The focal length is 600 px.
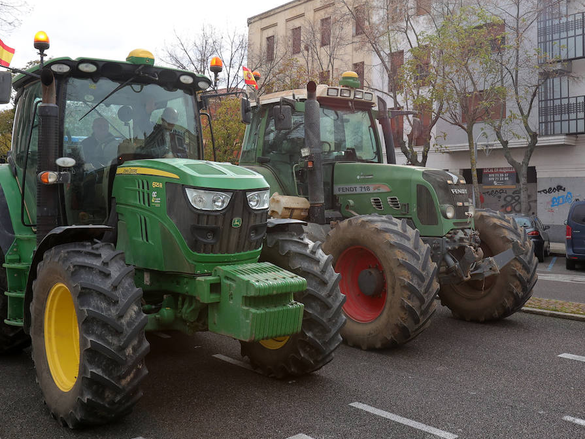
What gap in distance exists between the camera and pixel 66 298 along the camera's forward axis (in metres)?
4.27

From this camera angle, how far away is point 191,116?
18.2ft

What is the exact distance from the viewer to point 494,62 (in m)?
22.0

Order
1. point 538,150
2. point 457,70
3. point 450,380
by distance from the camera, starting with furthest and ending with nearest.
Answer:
1. point 538,150
2. point 457,70
3. point 450,380

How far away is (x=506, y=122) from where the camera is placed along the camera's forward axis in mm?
22732

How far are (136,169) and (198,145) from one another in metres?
1.01

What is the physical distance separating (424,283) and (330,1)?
2855 centimetres

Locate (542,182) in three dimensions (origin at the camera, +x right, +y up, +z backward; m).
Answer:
(10.43, 1.55, -26.44)

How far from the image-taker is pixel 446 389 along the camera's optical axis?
531 centimetres

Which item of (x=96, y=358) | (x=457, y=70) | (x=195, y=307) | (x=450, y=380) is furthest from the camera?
(x=457, y=70)

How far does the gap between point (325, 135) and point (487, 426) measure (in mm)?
4484

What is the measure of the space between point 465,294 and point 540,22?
2063cm

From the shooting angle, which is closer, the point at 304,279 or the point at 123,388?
the point at 123,388

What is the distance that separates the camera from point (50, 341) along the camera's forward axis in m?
4.36

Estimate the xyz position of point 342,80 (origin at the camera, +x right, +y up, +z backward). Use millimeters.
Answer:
(675, 1914, -8410)

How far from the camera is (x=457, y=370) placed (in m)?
5.90

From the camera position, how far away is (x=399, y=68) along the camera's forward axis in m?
21.9

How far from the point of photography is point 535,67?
74.0 feet

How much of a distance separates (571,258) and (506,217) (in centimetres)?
970

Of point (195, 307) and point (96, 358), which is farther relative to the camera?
point (195, 307)

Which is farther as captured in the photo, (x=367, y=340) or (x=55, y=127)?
(x=367, y=340)

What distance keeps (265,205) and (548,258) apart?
702 inches

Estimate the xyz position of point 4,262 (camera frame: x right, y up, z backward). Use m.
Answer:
(-2.66, -0.40, -5.38)
